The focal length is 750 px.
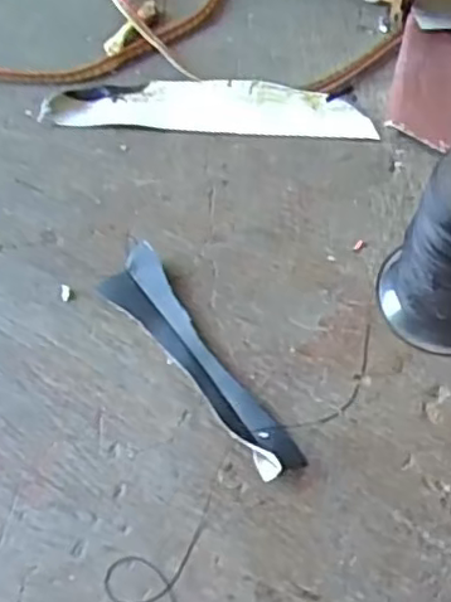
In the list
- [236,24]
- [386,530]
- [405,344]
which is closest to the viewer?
[386,530]

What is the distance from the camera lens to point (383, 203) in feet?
1.61

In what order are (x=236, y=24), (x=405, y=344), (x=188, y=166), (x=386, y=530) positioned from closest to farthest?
(x=386, y=530), (x=405, y=344), (x=188, y=166), (x=236, y=24)

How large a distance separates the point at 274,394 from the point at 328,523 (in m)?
0.08

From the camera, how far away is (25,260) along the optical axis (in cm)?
48.9

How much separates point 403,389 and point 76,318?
0.664 ft

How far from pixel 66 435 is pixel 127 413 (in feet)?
0.12

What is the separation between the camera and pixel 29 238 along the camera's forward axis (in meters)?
0.50

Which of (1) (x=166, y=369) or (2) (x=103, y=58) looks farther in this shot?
(2) (x=103, y=58)

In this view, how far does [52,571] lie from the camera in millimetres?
403

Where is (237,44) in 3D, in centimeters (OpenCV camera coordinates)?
(0.9, -18.7, 54.9)

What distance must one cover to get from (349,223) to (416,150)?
0.08 m

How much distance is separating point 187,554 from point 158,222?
209 millimetres

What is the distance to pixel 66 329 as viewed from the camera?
18.33 inches

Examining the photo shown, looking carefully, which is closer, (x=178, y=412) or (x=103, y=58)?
(x=178, y=412)

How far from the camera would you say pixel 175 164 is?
51.3 centimetres

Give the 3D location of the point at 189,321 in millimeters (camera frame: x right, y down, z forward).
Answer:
(-21, 12, 453)

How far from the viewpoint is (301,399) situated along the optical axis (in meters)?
0.43

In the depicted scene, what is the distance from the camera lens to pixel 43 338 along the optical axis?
1.520 feet

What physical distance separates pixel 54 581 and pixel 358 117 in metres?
0.35

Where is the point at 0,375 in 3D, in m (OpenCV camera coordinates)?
(-0.131, 0.044, 0.453)

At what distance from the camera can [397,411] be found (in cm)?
42.9

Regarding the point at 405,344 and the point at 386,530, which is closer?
the point at 386,530
